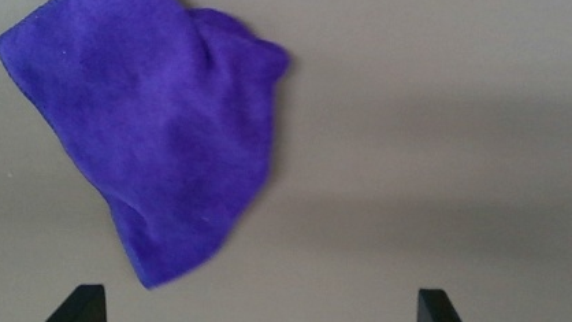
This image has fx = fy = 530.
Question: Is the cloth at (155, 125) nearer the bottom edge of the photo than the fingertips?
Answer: No.

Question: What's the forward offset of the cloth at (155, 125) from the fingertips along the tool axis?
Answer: Estimated 17.2 centimetres.

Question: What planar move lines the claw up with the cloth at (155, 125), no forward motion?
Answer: Slide 7.9 centimetres to the left and 2.8 centimetres up.

